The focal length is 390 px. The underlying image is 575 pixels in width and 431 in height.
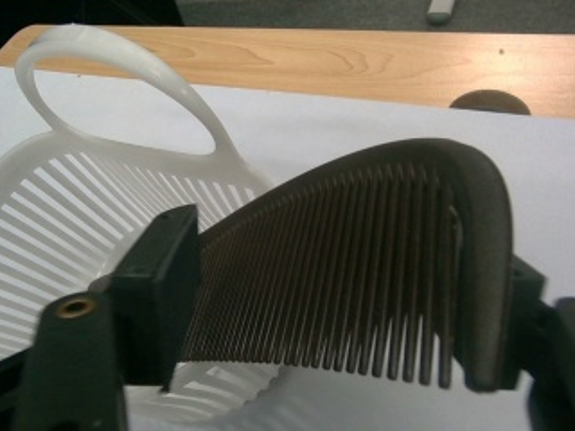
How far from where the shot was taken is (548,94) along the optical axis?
264 millimetres

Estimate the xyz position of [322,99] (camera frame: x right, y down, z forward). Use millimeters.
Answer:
(24, -81, 274)

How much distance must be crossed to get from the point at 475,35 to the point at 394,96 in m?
0.084

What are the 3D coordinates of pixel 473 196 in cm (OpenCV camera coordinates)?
(2.6, -0.3, 5.6)

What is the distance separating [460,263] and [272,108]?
0.242 meters

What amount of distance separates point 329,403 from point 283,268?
0.125m

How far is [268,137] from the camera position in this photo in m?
0.267

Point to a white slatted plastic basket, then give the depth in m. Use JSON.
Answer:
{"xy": [15, 243], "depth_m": 0.174}

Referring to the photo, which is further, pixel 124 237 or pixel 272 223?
pixel 124 237

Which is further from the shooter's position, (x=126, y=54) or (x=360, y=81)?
(x=360, y=81)

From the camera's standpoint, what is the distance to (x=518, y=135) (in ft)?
0.749

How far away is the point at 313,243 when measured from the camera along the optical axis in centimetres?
7.6

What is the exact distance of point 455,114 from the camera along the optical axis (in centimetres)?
24.5

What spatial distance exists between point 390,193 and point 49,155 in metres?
0.168

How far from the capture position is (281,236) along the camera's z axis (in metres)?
0.084

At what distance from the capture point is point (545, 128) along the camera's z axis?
227mm

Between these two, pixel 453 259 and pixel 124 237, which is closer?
pixel 453 259

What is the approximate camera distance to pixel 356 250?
0.220ft

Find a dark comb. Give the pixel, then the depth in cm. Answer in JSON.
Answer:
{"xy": [356, 252], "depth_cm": 6.7}
